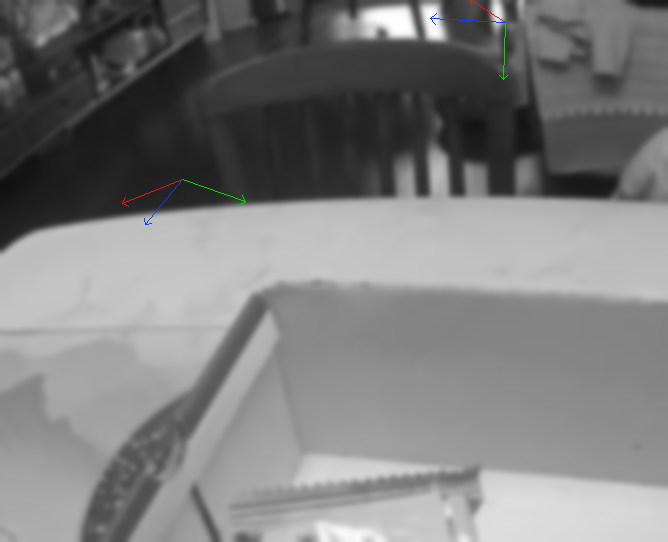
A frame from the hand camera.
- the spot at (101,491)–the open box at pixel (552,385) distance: 25.9 centimetres
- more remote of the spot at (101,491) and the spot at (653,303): the spot at (101,491)
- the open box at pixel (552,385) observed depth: 33.8 centimetres
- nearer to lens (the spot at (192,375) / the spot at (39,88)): the spot at (192,375)
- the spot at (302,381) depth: 38.2 centimetres
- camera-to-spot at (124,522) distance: 25.2 centimetres
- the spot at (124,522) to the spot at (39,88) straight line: 323.2 centimetres
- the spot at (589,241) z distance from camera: 55.5 centimetres
